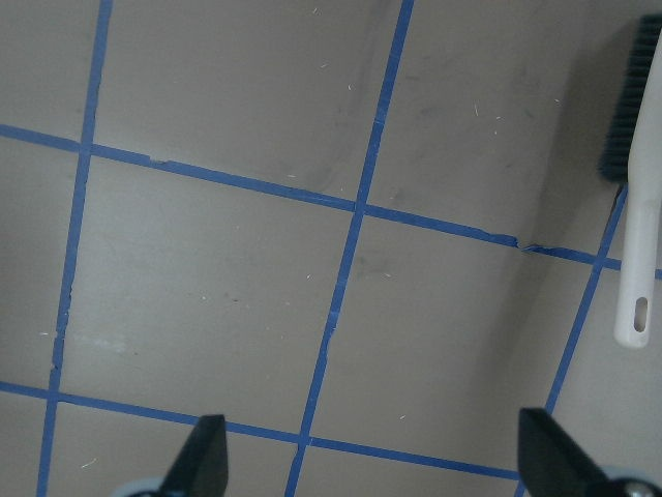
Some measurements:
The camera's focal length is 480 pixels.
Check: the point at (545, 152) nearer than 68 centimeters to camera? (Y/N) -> Y
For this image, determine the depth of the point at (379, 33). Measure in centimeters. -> 40.7 centimeters
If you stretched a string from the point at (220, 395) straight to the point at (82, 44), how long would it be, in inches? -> 13.2 inches
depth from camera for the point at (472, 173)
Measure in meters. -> 0.435 meters
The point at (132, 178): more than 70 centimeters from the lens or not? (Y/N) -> N
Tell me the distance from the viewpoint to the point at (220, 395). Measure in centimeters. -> 46.8 centimeters
